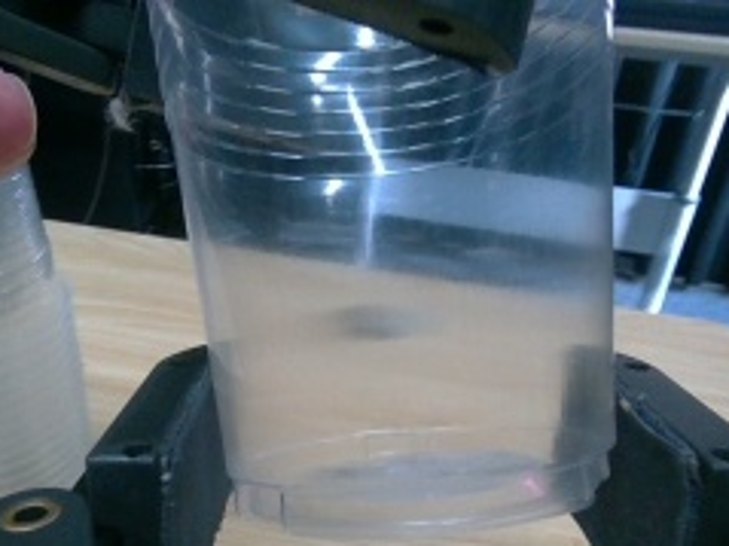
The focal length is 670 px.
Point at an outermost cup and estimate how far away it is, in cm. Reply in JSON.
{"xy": [398, 175], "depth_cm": 7.5}
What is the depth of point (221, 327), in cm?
8.6
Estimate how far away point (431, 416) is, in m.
0.081
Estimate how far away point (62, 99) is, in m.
1.374
